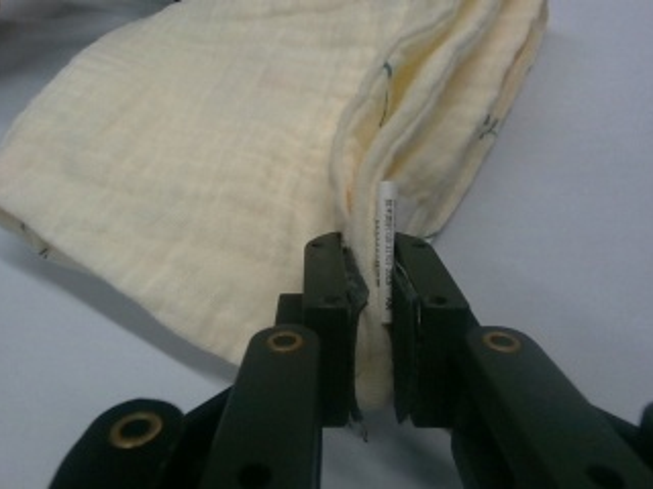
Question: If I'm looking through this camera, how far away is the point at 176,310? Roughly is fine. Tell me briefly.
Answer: Maybe 123 millimetres.

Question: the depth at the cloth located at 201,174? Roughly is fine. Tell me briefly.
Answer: Somewhere near 160 millimetres.

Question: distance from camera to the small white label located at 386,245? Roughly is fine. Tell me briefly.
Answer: Around 95 millimetres.

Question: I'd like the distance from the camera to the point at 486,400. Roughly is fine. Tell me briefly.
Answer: Around 61 millimetres.

